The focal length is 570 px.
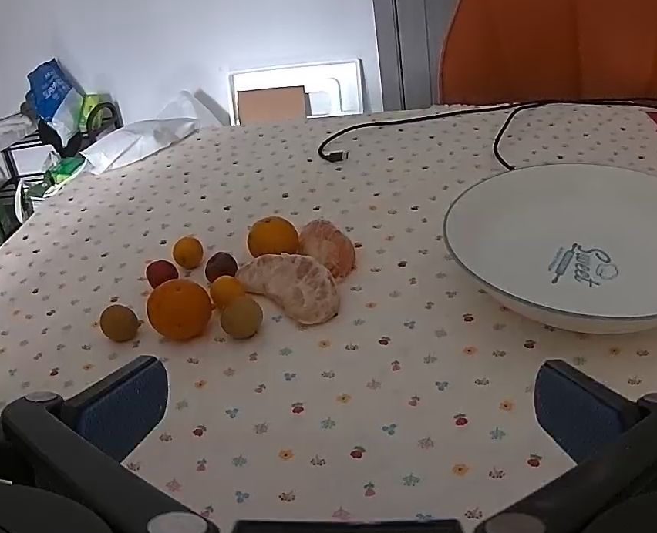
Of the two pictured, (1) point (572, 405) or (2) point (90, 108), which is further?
(2) point (90, 108)

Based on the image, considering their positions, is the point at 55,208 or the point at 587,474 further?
the point at 55,208

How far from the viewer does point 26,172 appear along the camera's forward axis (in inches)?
83.34

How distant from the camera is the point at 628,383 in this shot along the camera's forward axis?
11.29 inches

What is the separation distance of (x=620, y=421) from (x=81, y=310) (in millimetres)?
415

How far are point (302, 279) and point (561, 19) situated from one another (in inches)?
28.30

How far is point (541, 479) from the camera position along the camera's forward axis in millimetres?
249

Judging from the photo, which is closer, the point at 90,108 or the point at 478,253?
the point at 478,253

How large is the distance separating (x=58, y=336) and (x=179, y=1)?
1728mm

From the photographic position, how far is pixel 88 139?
6.166 ft

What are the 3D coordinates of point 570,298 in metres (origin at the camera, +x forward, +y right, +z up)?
(0.349, 0.155, -0.022)

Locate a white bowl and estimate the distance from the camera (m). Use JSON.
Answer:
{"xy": [494, 248], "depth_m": 0.398}

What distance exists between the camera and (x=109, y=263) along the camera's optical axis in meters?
0.480

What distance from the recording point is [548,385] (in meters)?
0.119

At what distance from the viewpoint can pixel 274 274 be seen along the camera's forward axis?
0.407m

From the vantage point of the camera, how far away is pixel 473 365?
323 millimetres

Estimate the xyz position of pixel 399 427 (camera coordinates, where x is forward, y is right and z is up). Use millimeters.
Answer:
(293, 37, -85)

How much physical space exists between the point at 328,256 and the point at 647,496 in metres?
0.364
